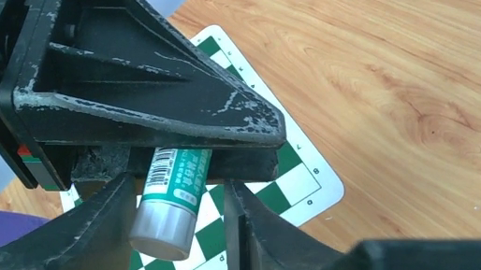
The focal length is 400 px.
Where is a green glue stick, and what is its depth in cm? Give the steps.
Position in the image: (164, 225)
Opposite edges: (156, 257), (182, 149)
Apparent size = √((182 − 156)² + (257 − 149)²) = 111 px
Physical size ≈ 3.4 cm
Depth = focal length × physical size ÷ apparent size = 400 × 3.4 ÷ 111 = 12.3 cm
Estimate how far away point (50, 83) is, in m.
0.126
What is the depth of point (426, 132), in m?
0.398
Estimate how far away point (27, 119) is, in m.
0.119
